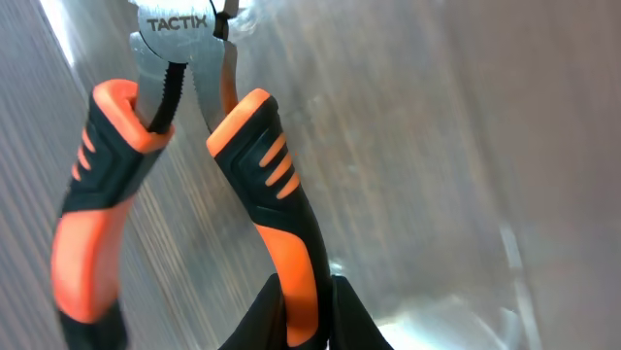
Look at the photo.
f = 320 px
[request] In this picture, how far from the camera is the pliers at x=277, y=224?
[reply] About 7.3 cm from the camera.
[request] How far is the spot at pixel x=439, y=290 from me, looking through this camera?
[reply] Somewhere near 15.2 cm.
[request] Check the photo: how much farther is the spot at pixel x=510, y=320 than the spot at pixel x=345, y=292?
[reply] Roughly 7.5 cm.
